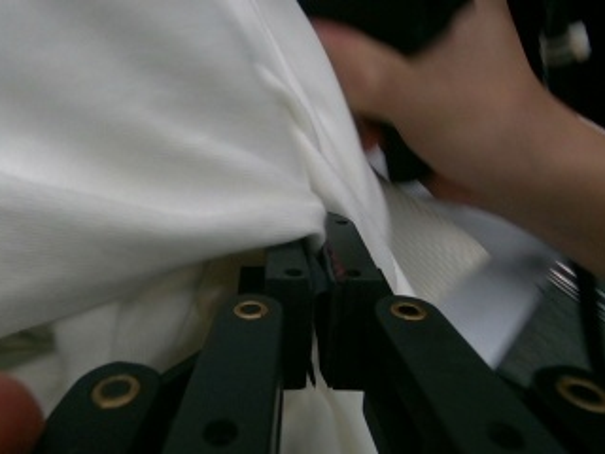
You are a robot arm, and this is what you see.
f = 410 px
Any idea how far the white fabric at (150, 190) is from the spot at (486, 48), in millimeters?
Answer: 127 mm.
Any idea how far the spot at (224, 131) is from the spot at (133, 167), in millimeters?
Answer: 25 mm.
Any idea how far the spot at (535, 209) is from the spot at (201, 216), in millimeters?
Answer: 146 mm.
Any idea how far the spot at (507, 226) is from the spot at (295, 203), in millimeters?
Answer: 228 mm.
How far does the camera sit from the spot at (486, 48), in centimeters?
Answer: 15 cm.
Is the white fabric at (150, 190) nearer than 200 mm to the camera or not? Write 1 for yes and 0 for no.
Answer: 1
